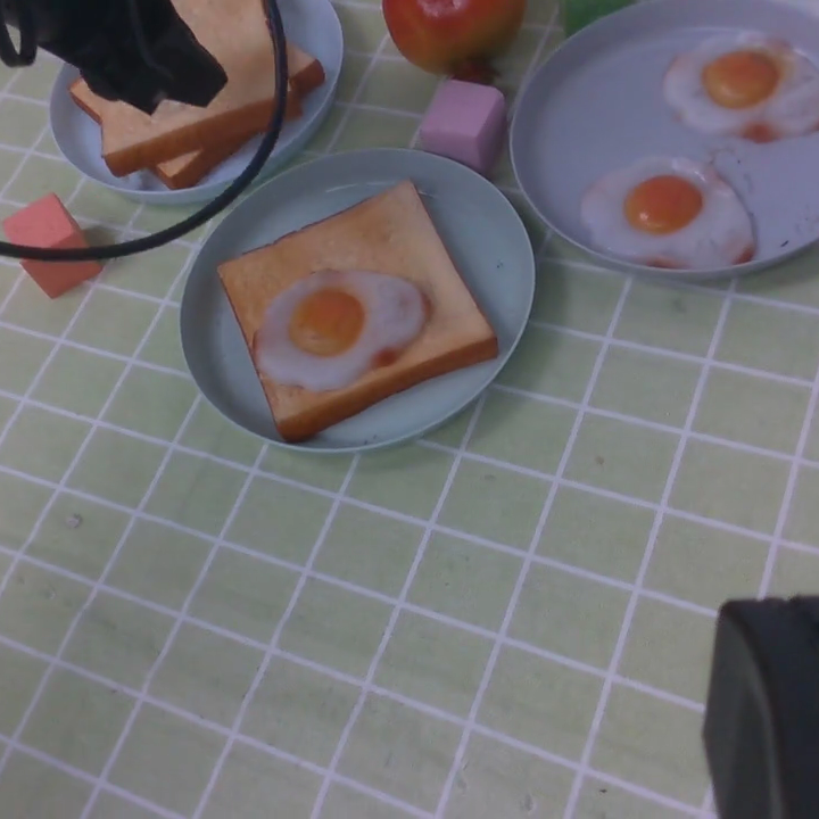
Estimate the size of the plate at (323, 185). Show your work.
Physical span: about 18.7 cm
Opposite edges: (181, 336), (534, 265)
Span in pixels = sqrt((534 - 181)^2 + (336 - 265)^2) = 360 px
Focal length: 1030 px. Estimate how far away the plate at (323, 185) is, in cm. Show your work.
Distance from the camera = focal length * physical span / span in pixels = 1030 * 18.7 / 360 = 53.5 cm
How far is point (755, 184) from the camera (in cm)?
52.5
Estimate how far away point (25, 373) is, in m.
0.574
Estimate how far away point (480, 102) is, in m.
0.548
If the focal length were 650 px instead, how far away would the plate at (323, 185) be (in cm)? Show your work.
Distance from the camera = focal length * physical span / span in pixels = 650 * 18.7 / 360 = 33.8 cm
